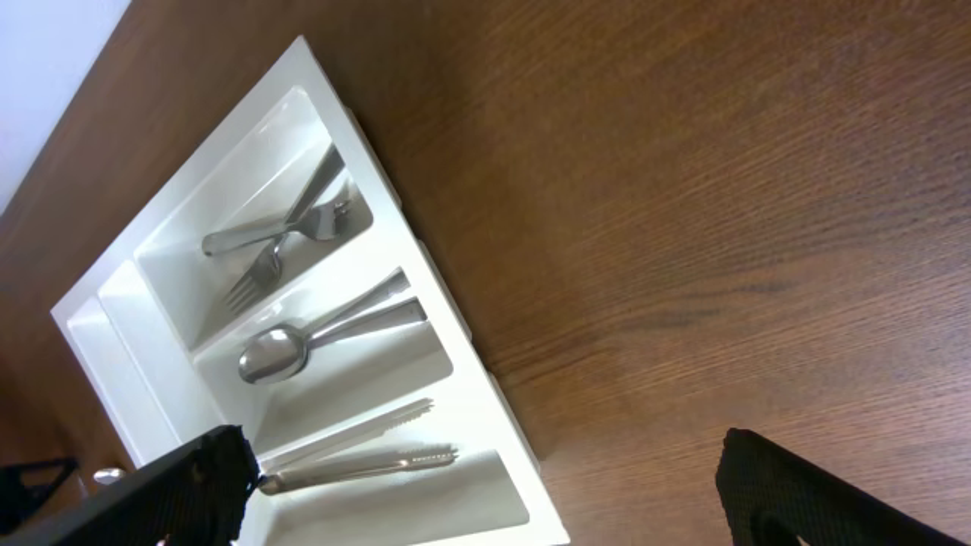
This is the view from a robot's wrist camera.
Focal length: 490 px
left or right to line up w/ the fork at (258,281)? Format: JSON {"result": "left"}
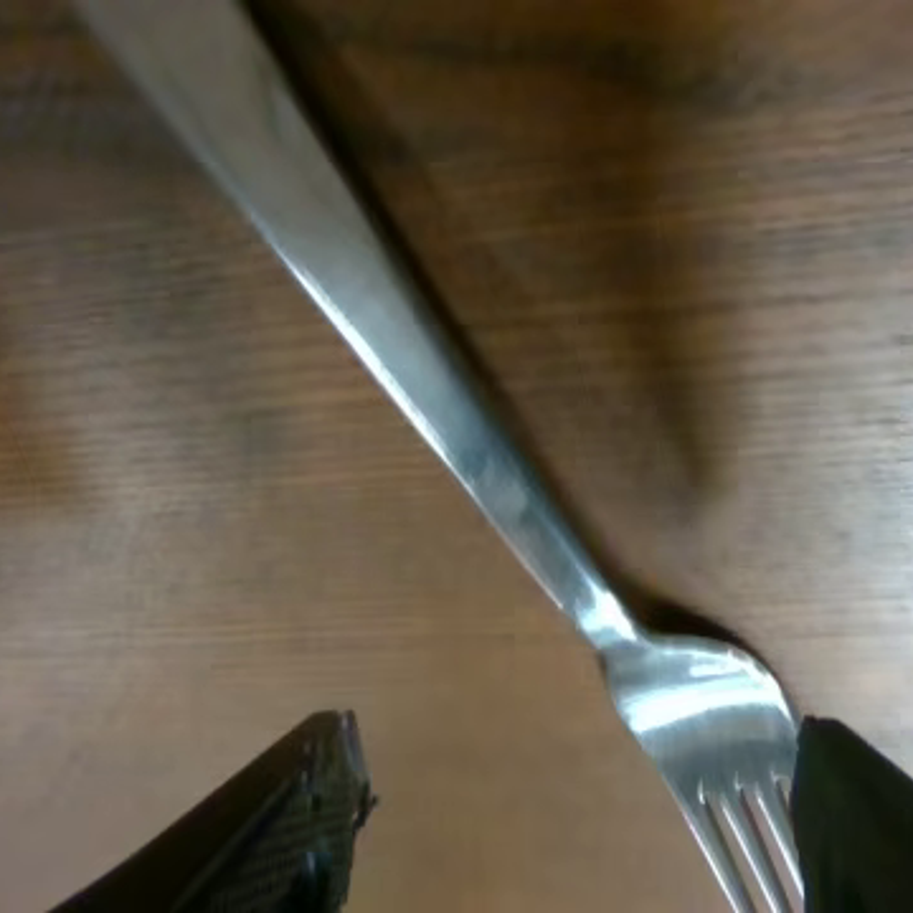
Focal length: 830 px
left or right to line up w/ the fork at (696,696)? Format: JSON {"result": "right"}
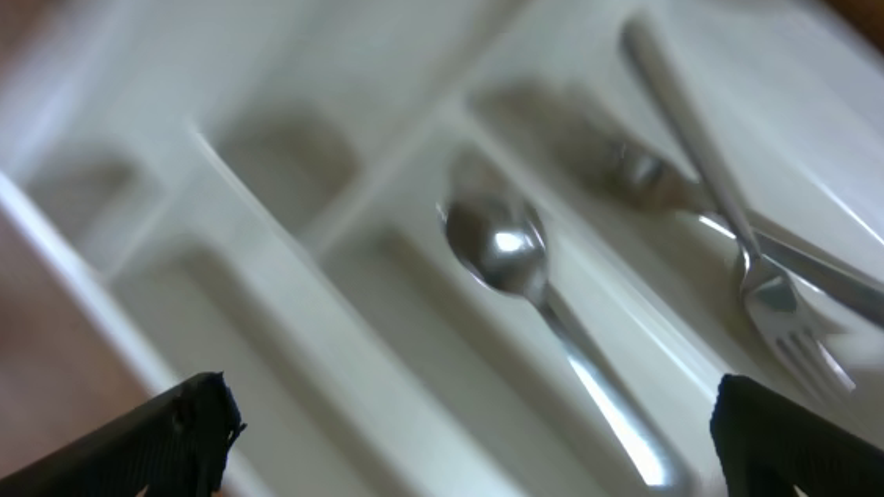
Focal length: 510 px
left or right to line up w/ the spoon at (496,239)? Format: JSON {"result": "right"}
